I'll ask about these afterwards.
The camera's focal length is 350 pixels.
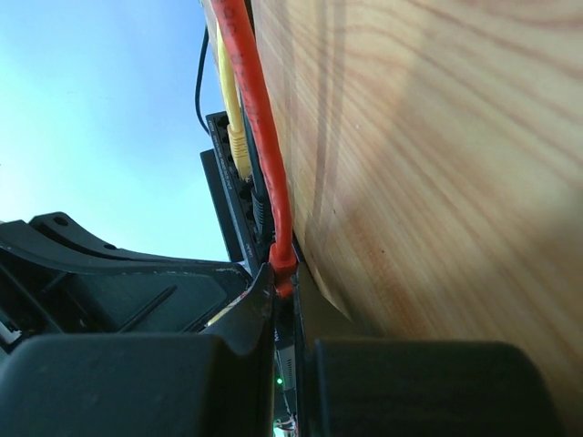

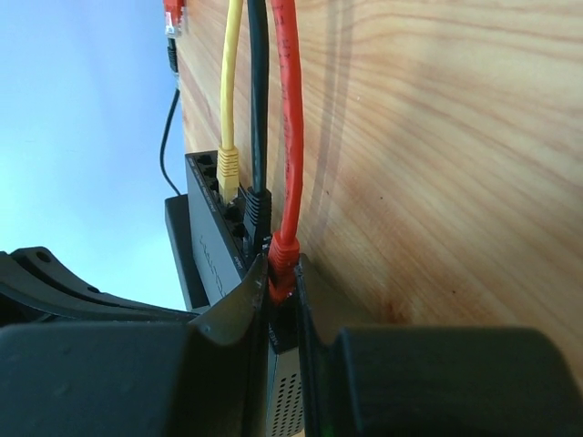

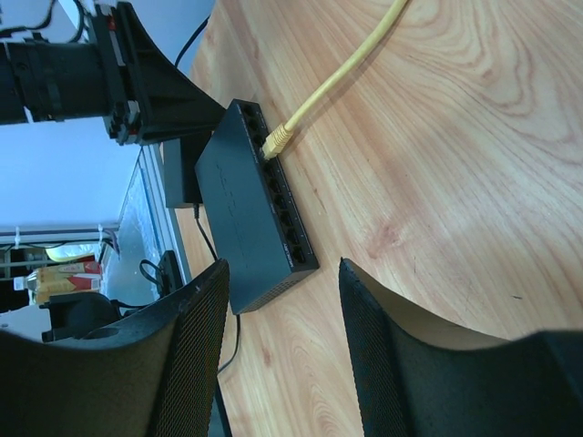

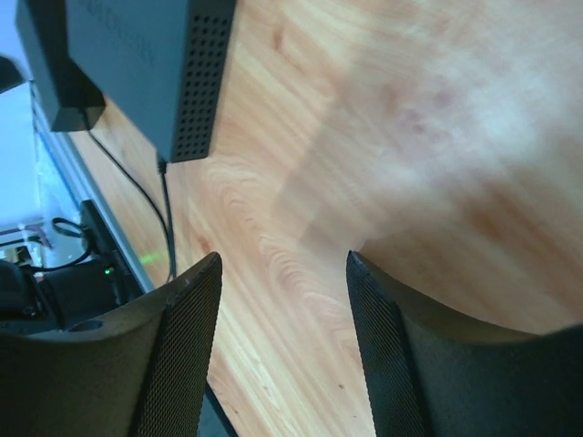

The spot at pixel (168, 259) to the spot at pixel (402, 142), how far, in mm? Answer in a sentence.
The distance of the spot at pixel (168, 259) from the spot at pixel (402, 142) is about 226 mm.

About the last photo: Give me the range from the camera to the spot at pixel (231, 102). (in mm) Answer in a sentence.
Measured from the camera, the spot at pixel (231, 102) is 184 mm away.

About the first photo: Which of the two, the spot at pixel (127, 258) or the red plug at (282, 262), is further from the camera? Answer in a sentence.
Of the spot at pixel (127, 258) and the red plug at (282, 262), the one with the larger depth is the spot at pixel (127, 258).

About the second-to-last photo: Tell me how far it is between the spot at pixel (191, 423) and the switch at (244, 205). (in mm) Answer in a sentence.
The spot at pixel (191, 423) and the switch at (244, 205) sit about 204 mm from each other.

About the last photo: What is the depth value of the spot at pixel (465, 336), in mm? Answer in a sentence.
The camera sees the spot at pixel (465, 336) at a depth of 70 mm.

